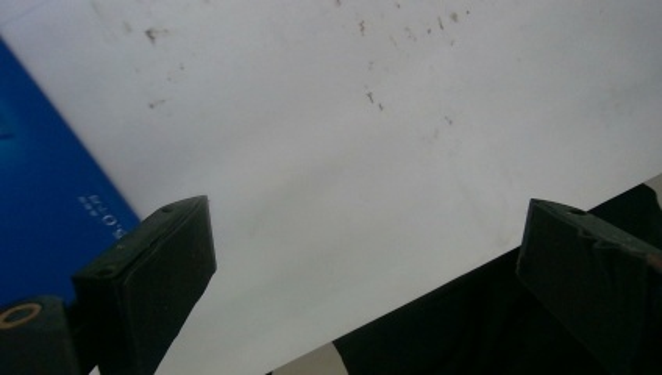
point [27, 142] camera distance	175 mm
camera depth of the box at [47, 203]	169 mm
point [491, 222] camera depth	270 mm
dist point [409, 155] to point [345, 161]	47 mm
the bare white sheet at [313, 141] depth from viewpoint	237 mm
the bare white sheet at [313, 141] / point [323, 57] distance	56 mm
